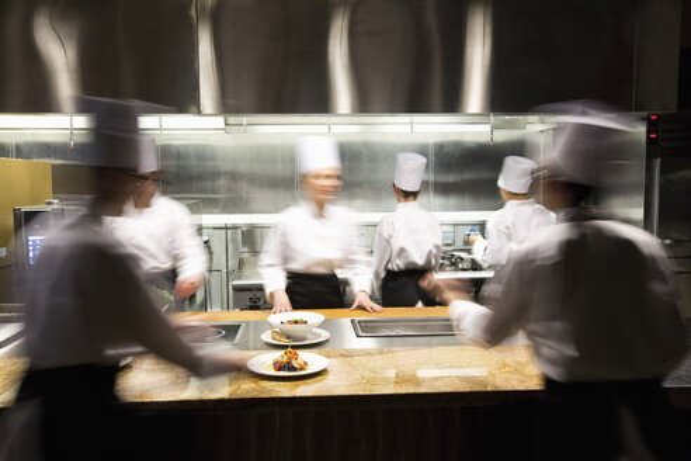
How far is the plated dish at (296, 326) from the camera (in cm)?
222.3
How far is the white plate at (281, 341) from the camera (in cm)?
227.3
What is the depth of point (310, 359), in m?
1.921
